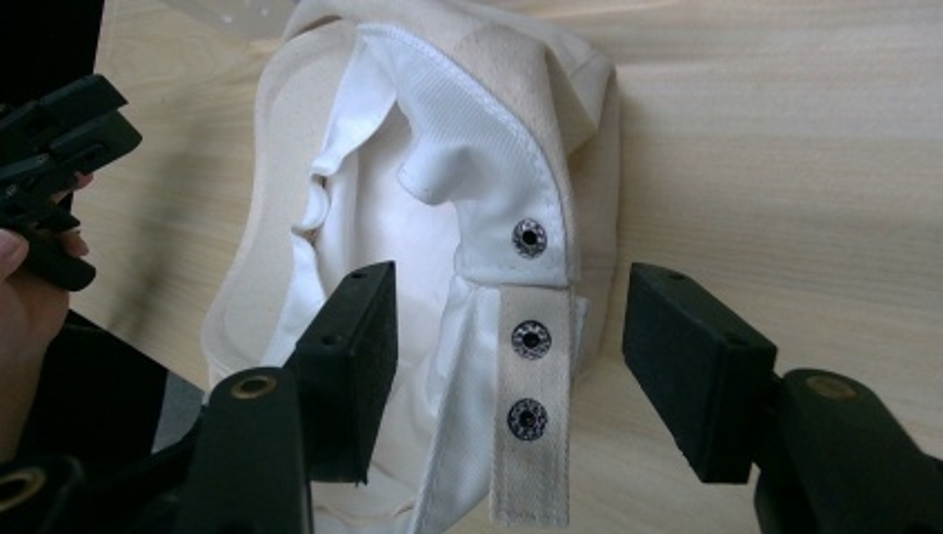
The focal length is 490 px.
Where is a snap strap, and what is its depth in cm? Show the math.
Location: (530, 414)
Opposite edges: (497, 404), (568, 408)
Apparent size = √((568 − 497)² + (408 − 404)²) = 71 px
True size ≈ 1.4 cm
Depth = focal length × true size / apparent size = 490 × 1.4 / 71 = 9.7 cm
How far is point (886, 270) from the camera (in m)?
0.145
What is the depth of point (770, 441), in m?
0.069
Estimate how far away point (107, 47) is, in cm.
47.9
